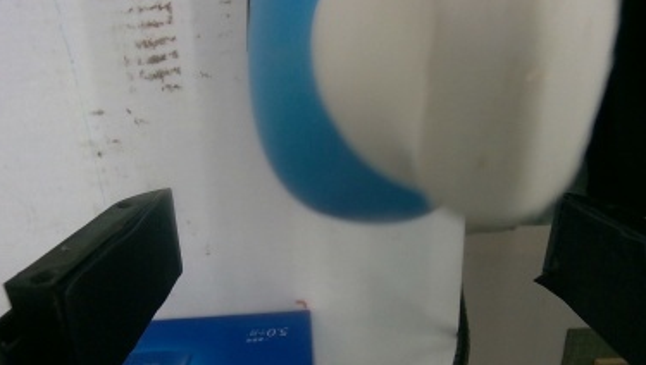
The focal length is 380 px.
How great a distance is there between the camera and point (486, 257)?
110.9 centimetres

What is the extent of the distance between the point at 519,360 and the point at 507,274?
0.343 meters

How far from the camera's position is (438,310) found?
1.145 feet

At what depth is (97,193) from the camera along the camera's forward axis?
11.68 inches

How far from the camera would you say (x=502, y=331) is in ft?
3.939

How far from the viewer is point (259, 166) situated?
0.299 meters

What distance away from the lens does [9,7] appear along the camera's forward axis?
0.840 ft

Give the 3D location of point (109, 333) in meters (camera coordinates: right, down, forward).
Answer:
(-0.039, 0.028, 0.068)

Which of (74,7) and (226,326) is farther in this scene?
(226,326)

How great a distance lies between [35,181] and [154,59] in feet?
0.450

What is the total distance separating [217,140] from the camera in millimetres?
291

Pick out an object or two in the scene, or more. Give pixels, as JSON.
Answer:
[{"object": "cap", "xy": [464, 90]}]

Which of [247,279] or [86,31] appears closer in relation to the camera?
[86,31]

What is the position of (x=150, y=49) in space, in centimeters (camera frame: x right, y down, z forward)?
(-12.6, -9.7, 27.0)

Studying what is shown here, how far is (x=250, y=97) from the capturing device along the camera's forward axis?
0.930ft

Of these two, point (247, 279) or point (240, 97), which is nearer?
point (240, 97)

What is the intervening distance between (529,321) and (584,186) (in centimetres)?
94.9

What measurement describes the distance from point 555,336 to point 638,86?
1.158 meters
